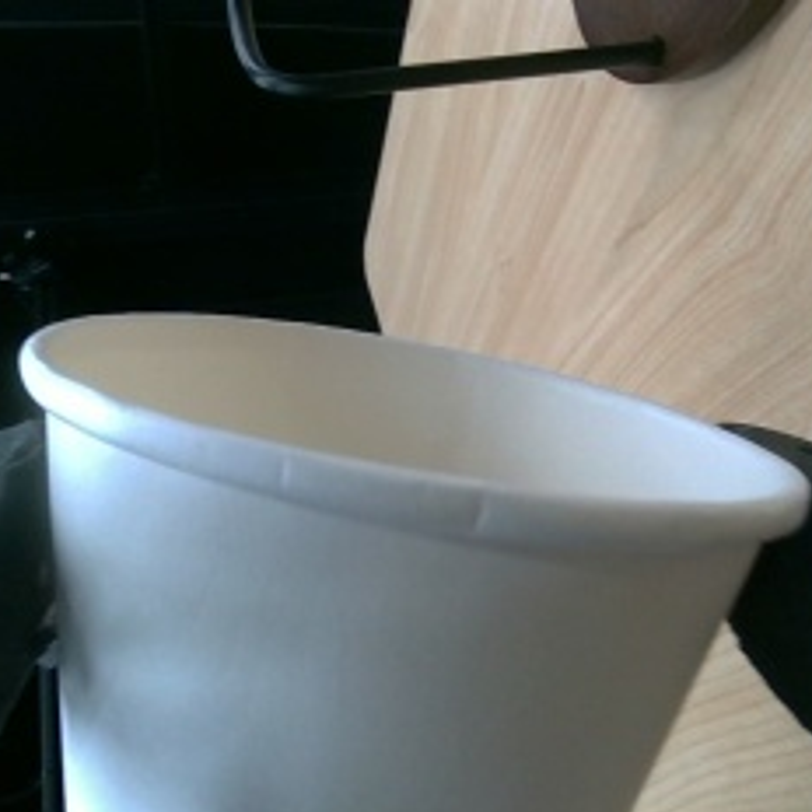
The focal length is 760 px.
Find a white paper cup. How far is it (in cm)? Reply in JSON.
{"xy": [407, 544], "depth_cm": 5.0}
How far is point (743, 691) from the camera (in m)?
0.237
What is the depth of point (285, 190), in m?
1.483
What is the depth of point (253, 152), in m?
1.427
